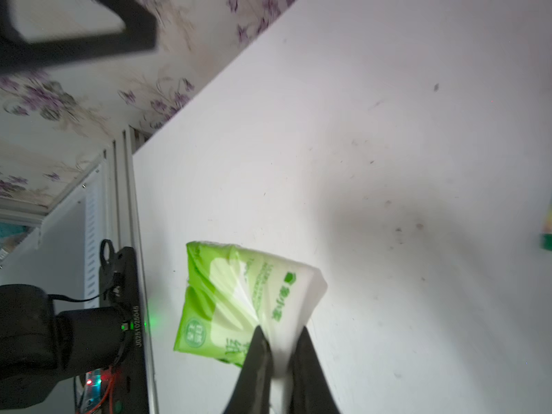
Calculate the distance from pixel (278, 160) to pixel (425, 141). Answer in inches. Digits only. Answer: 4.9
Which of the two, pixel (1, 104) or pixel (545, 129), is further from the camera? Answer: pixel (1, 104)
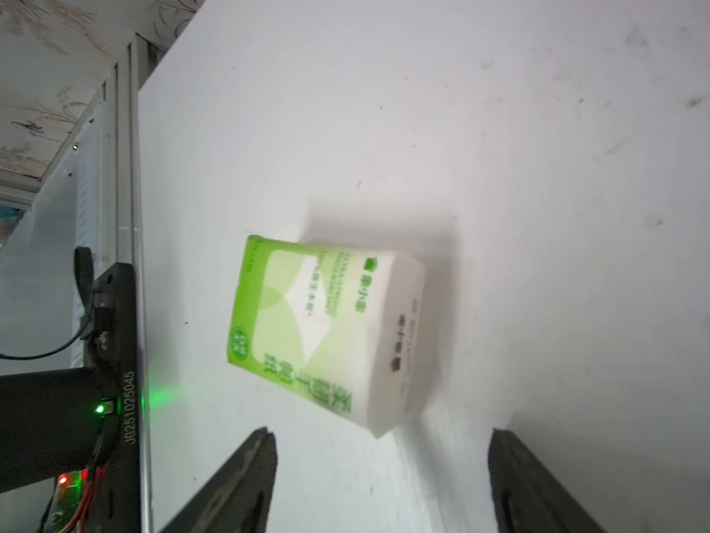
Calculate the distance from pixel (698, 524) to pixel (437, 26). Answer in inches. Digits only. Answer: 6.5
